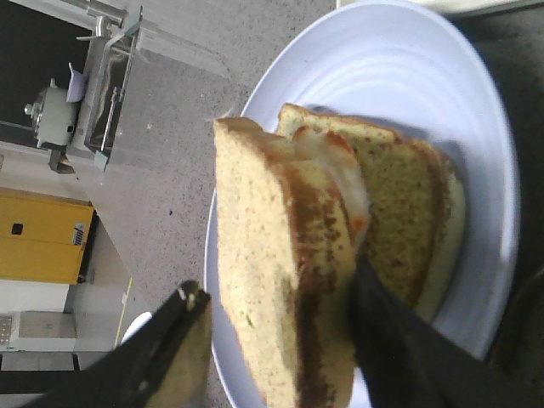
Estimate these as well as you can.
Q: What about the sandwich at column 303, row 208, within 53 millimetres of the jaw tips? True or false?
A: true
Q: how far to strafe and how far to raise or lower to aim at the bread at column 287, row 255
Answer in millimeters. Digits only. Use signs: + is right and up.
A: (+2, +18)
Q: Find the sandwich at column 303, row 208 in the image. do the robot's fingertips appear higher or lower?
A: lower
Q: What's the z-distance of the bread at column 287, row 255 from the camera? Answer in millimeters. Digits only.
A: 107
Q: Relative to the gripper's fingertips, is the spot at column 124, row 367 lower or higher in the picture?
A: lower
